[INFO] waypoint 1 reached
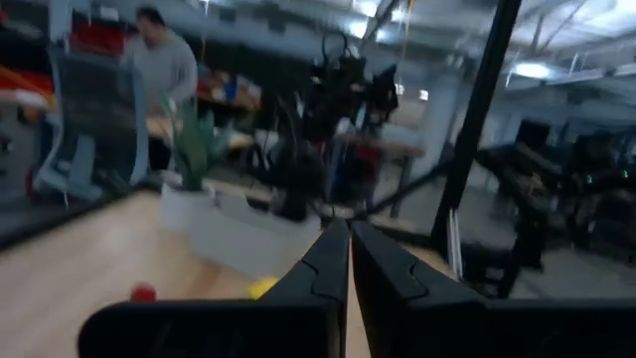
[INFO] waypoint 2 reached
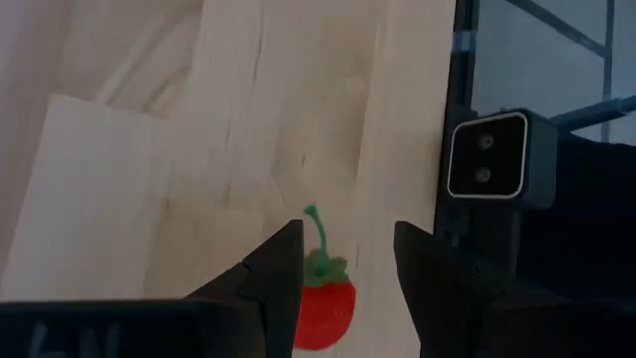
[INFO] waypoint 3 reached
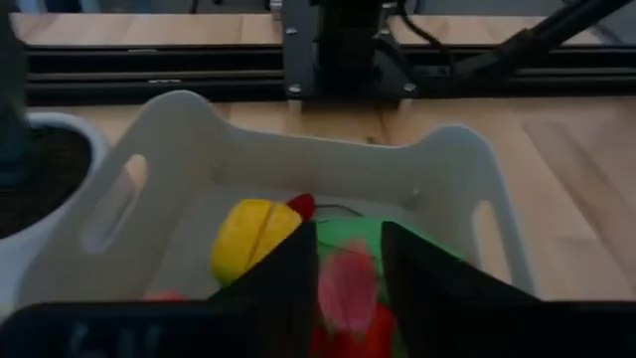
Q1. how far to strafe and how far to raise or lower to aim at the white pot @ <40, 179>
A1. left: 15.0 cm / up: 0.3 cm

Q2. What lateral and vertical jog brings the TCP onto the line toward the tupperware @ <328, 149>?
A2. left: 0.5 cm / up: 0.3 cm

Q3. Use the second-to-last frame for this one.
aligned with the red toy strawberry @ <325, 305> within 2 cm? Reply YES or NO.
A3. NO

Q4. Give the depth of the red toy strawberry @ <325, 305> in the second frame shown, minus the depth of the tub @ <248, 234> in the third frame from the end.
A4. -36.4 cm

